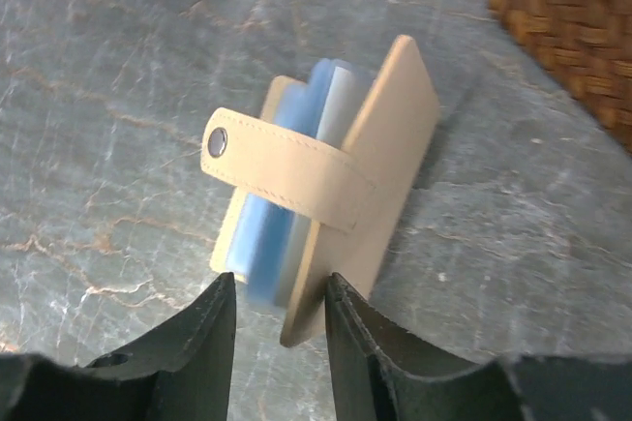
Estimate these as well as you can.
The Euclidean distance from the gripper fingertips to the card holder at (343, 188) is 4.1cm.
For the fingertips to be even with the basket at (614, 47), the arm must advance 6.4cm.
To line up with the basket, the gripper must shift right.
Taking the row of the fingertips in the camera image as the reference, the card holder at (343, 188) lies above it.
